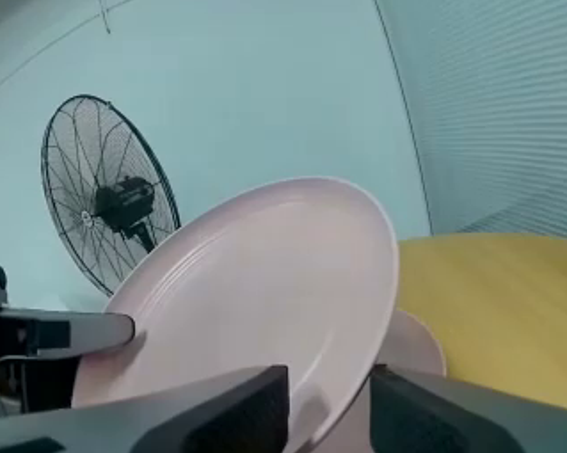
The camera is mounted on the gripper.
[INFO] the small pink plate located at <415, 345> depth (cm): 26
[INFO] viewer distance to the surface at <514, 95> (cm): 57
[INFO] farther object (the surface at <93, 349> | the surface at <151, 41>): surface at <151, 41>
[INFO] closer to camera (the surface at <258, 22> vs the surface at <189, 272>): surface at <189, 272>
